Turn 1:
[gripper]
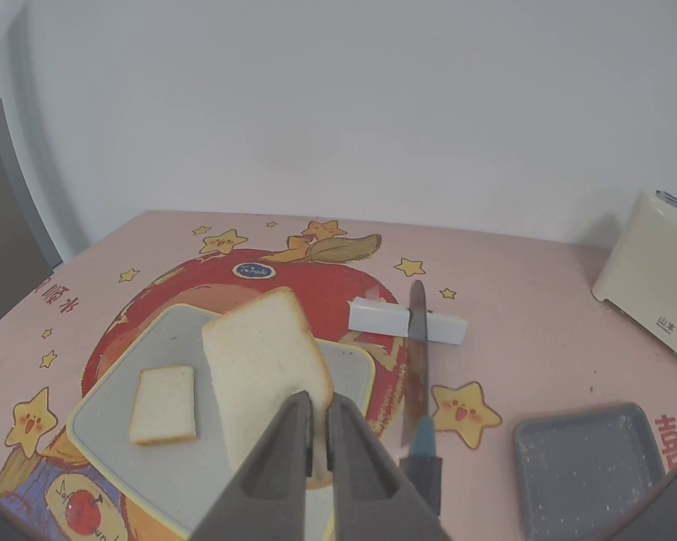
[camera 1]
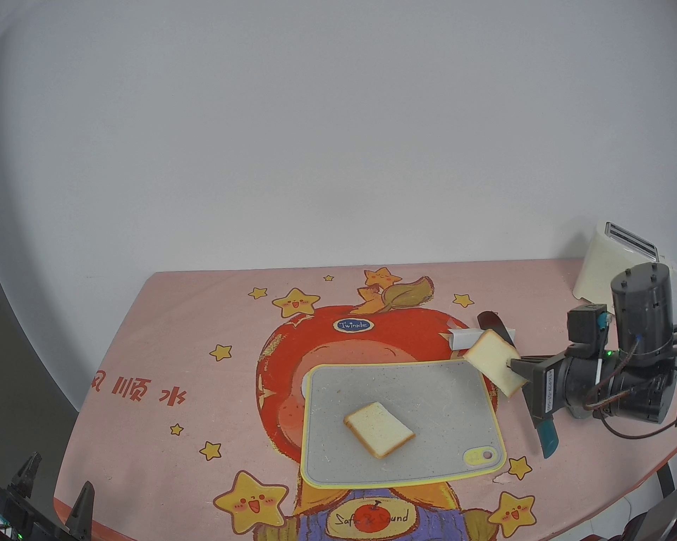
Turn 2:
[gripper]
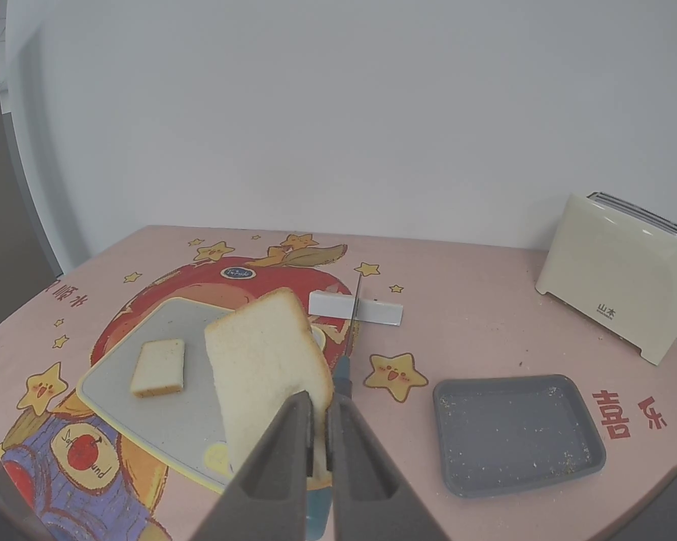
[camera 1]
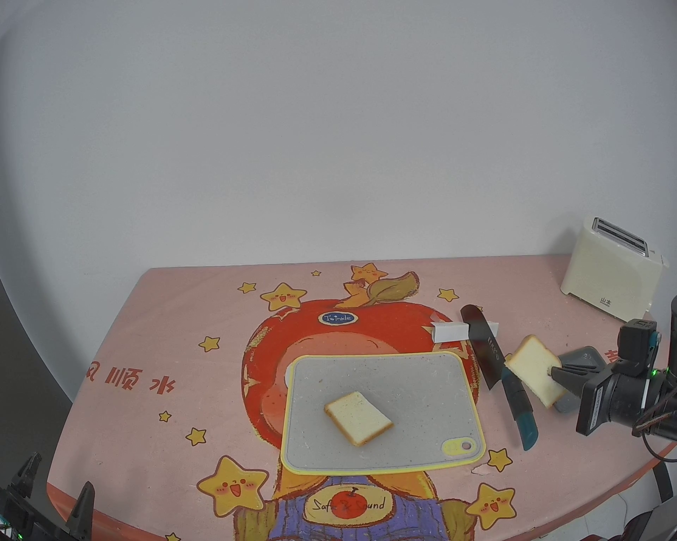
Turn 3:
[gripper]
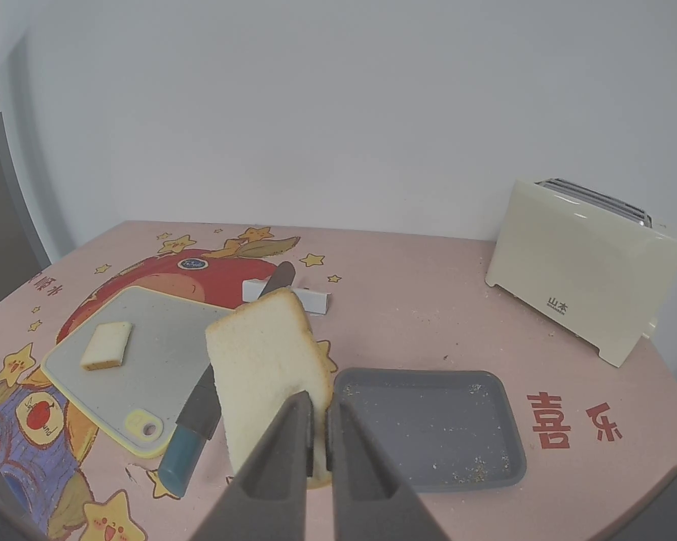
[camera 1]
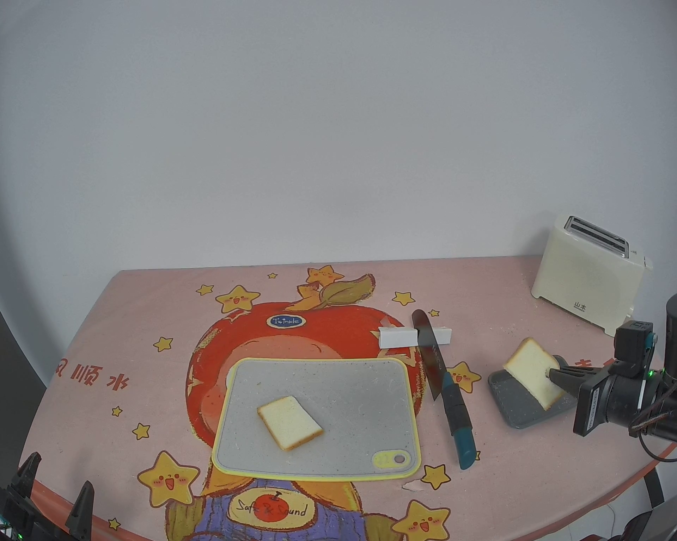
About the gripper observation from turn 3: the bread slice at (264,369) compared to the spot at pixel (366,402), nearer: bread slice at (264,369)
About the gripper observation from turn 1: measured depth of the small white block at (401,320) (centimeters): 25.5
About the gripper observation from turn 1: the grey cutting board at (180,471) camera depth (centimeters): 15.0
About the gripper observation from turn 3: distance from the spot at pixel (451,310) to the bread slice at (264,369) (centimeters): 29.3
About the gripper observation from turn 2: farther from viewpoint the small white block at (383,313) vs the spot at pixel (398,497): small white block at (383,313)
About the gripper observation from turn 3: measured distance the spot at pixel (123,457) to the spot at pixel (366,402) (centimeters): 22.7
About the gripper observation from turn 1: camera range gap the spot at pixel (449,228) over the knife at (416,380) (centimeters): 26.8
